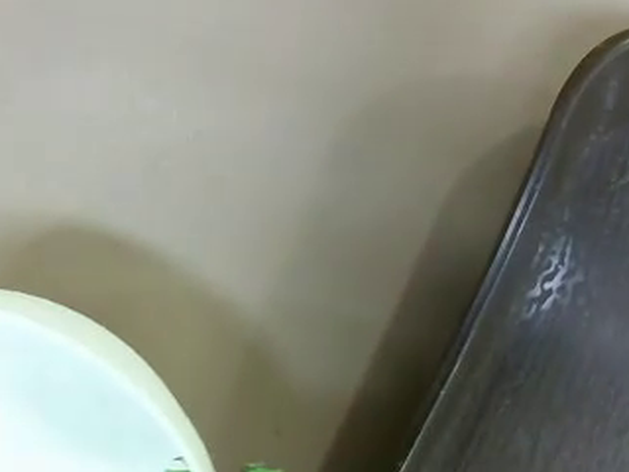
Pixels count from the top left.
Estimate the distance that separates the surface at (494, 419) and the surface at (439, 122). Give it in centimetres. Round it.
8 cm.

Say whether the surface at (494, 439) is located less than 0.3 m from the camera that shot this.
Yes.

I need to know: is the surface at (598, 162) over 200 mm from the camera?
No.

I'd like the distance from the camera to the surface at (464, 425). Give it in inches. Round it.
7 in.

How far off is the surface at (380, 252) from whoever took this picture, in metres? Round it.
0.17 m.

